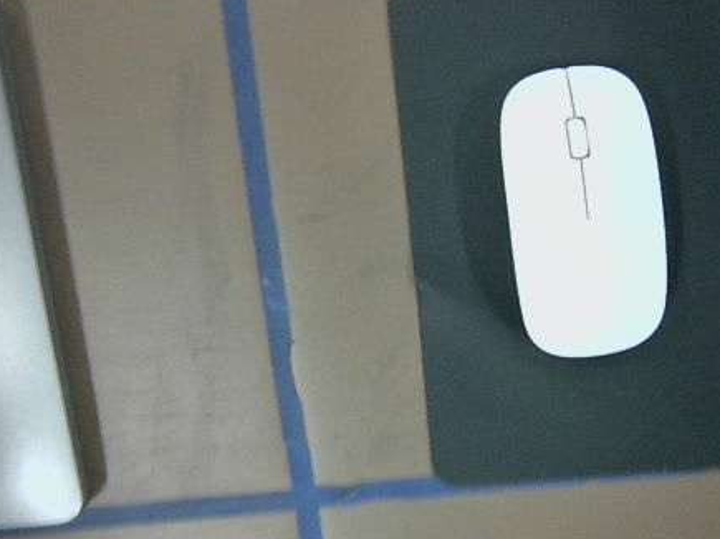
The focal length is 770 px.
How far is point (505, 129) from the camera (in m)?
0.283
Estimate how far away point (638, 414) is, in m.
0.322
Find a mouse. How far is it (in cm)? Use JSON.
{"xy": [583, 182], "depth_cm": 28.2}
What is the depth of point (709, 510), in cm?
33.1
